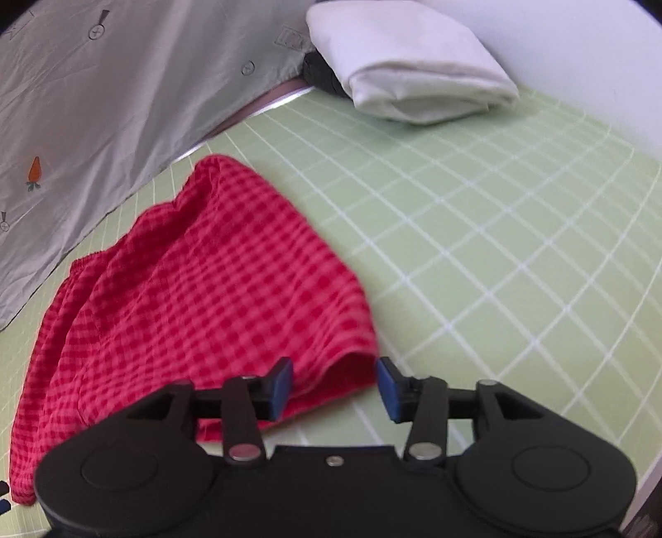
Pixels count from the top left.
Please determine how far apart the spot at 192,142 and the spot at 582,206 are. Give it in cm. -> About 57.2 cm
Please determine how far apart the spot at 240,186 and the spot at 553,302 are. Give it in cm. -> About 28.8 cm
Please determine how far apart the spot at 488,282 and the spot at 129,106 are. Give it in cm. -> About 57.0 cm
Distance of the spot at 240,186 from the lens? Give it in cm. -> About 28.4 cm
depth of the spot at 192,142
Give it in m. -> About 0.460 m
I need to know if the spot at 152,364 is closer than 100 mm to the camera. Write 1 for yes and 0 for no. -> 0
